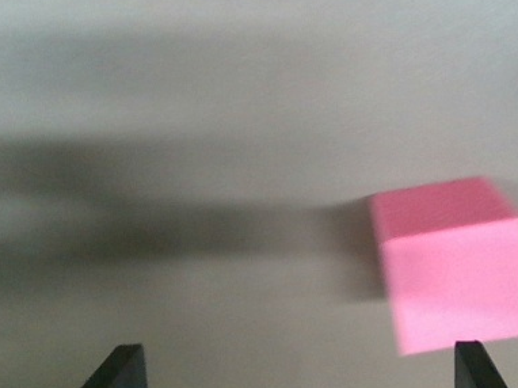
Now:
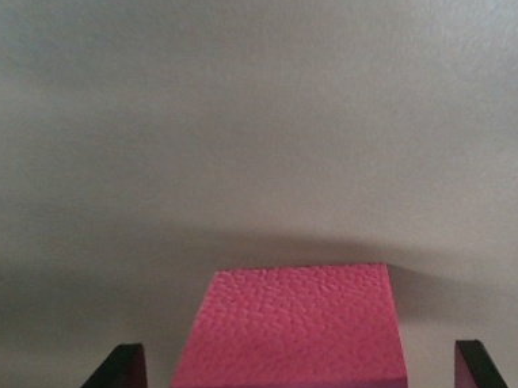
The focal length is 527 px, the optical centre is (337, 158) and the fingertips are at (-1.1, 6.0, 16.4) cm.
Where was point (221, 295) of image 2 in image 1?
[384, 203]
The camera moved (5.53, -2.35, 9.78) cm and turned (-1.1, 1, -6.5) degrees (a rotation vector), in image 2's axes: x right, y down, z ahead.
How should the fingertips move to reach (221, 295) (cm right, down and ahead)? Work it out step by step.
Same point in image 1: (384, 203)
Lens distortion: small
Corrected for the turn = (384, 203) rotated by (1.1, -1, 6.5) degrees = (370, 197)
Parallax in x = 370 − 221 = 149 px
Pixels from centre = 370 − 337 = 33 px
Depth = (focal length × move right − pixels from centre × move ahead) ÷ parallax = (527 × 5.53 − 33 × 9.78) ÷ 149 = (2914.31 − 322.74) ÷ 149 = 2591.57 ÷ 149 = 17.4 cm
Right of the camera = (x − centre x) × depth ÷ focal length = (221 − 337) × 17.4 ÷ 527 = -3.8 cm
Down from the camera = (y − centre y) × depth ÷ focal length = (295 − 158) × 17.4 ÷ 527 = 4.5 cm
From the fingertips = (right, down, depth) − fingertips = (-3.8, 4.5, 17.4) − (-1.1, 6.0, 16.4) = (-2.7, -1.5, 1.0) cm
If I closed now, would that point be between the fingertips? maybe
